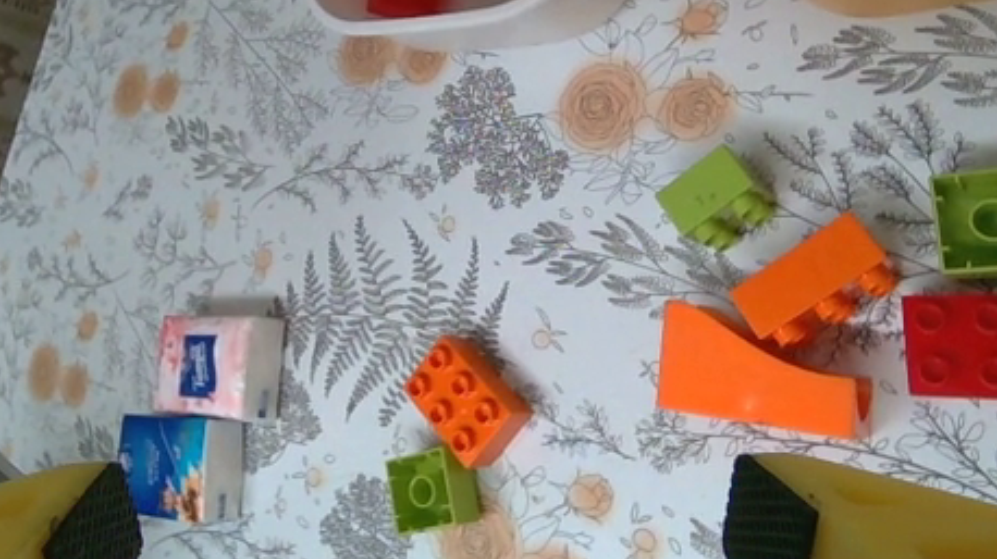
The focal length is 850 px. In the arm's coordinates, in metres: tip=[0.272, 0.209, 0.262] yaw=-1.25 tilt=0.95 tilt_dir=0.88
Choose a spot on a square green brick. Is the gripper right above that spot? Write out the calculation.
Square green brick: at (993, 216)
Spot straight below the gripper: (870, 461)
Error right in the picture ≈ 0.050 m
Error up in the picture ≈ 0.072 m
Picture right, in the arm's axes = (cos(yaw), sin(yaw)) = (cos(-1.25), sin(-1.25)) = (0.315, -0.949)
Picture up, in the arm's axes = (-sin(yaw), cos(yaw)) = (0.949, 0.315)
Move = error right * picture right + error up * picture up = 0.050 * (0.315, -0.949) + 0.072 * (0.949, 0.315) = (0.084, -0.025) m
Target = tip + move = (0.272, 0.209) + (0.084, -0.025) = (0.356, 0.184) m
Length of the move = sqrt(0.084^2 + (-0.025)^2) = 0.088 m
Lined up (within 0.02 m)? 0.088 >= 0.02, so no
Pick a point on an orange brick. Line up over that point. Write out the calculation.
Orange brick: at (471, 407)
Spot straight below the gripper: (870, 461)
Error right in the picture ≈ -0.145 m
Error up in the picture ≈ 0.024 m
Picture right, in the arm's axes = (cos(yaw), sin(yaw)) = (cos(-1.25), sin(-1.25)) = (0.315, -0.949)
Picture up, in the arm's axes = (-sin(yaw), cos(yaw)) = (0.949, 0.315)
Move = error right * picture right + error up * picture up = -0.145 * (0.315, -0.949) + 0.024 * (0.949, 0.315) = (-0.023, 0.145) m
Target = tip + move = (0.272, 0.209) + (-0.023, 0.145) = (0.249, 0.354) m
Length of the move = sqrt((-0.023)^2 + 0.145^2) = 0.147 m
Lined up before the move (within 0.02 m)? 0.147 >= 0.02, so no
